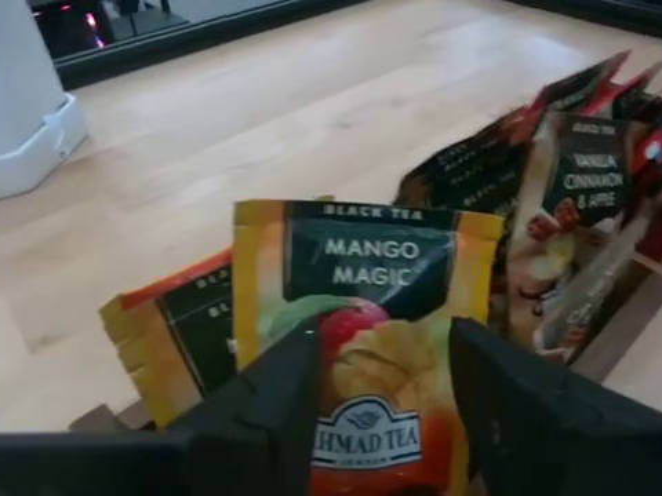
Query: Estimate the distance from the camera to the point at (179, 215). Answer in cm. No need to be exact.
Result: Around 25 centimeters.
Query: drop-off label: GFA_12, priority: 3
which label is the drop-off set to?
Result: The drop-off label is GFA_12.
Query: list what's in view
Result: tea packets, light wooden surface, white post-like object, dark gripper fingers
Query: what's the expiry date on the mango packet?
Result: can't tell from this photo
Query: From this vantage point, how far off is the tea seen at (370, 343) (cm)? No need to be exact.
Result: Around 10 centimeters.
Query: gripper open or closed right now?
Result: open, fingers are apart
